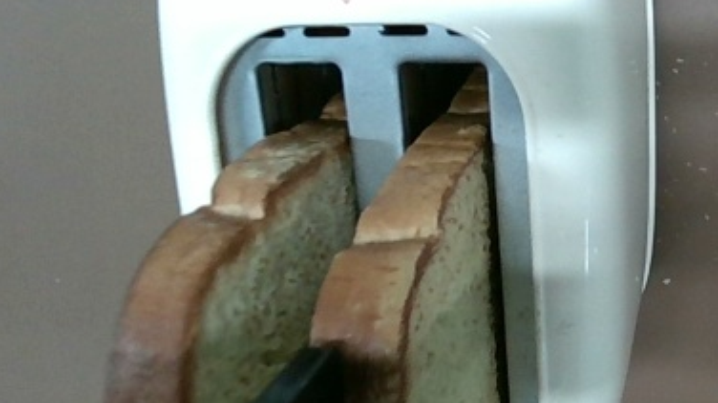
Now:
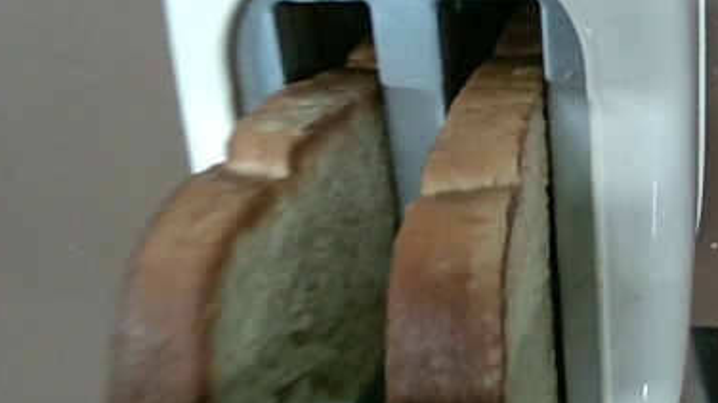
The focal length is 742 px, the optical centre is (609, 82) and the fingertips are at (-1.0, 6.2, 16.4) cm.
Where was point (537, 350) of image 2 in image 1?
[467, 375]
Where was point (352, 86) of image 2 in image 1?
[323, 138]
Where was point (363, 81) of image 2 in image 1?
[334, 132]
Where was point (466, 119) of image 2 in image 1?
[405, 176]
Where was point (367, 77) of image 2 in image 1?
[338, 129]
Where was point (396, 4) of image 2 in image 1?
[363, 67]
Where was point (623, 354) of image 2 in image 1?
[559, 376]
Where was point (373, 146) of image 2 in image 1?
[341, 190]
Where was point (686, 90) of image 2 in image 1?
[619, 143]
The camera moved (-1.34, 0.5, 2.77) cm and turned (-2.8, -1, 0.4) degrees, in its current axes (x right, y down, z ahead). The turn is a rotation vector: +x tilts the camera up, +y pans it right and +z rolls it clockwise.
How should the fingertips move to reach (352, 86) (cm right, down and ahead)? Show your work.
Match in image 1: (323, 138)
Lens distortion: small
Corrected for the turn = (323, 138) rotated by (2.8, 1, -0.4) degrees = (339, 103)
Parallax in y = 103 - 86 = 17 px
Pixels from centre = 103 - 82 = 21 px
Depth = (focal length * move down - pixels from centre * move ahead) / parallax = (742 * 0.5 - 21 * 2.77) / 17 = (371 - 58.17) / 17 = 312.83 / 17 = 18.4 cm
Right of the camera = (x - centre x) * depth / focal length = (352 - 609) * 18.4 / 742 = -6.4 cm
Down from the camera = (y - centre y) * depth / focal length = (86 - 82) * 18.4 / 742 = 0.1 cm
Offset = (right, down, depth) - fingertips = (-6.4, 0.1, 18.4) - (-1.0, 6.2, 16.4) = (-5.4, -6.1, 2.0) cm
Between the fingers? no
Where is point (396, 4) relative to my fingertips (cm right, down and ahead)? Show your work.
Match in image 1: (363, 67)
Lens distortion: small
Corrected for the turn = (363, 67) rotated by (2.8, 1, -0.4) degrees = (377, 33)
Parallax in y = 33 - 4 = 29 px
Pixels from centre = 33 - 82 = -49 px
Depth = (focal length * move down - pixels from centre * move ahead) / parallax = (742 * 0.5 - (-49) * 2.77) / 29 = (371 - (-135.73)) / 29 = 506.73 / 29 = 17.5 cm
Right of the camera = (x - centre x) * depth / focal length = (396 - 609) * 17.5 / 742 = -5.0 cm
Down from the camera = (y - centre y) * depth / focal length = (4 - 82) * 17.5 / 742 = -1.8 cm
Offset = (right, down, depth) - fingertips = (-5.0, -1.8, 17.5) - (-1.0, 6.2, 16.4) = (-4.0, -8.0, 1.1) cm
Between the fingers? no
